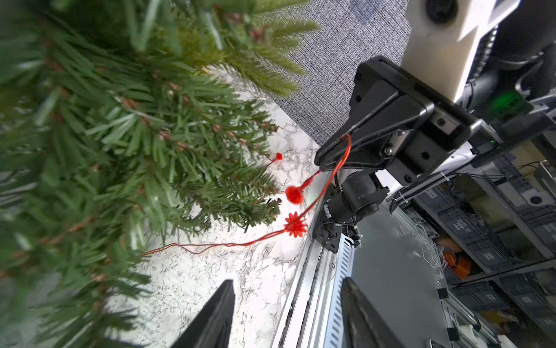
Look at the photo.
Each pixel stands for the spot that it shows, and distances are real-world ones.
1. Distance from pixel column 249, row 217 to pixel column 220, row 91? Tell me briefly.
Somewhere around 87 mm.
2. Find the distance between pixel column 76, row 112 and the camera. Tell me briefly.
Roughly 71 mm from the viewpoint.
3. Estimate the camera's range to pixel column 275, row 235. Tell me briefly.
Its depth is about 375 mm.
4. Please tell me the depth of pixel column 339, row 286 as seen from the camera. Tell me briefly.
It's roughly 404 mm from the lens.
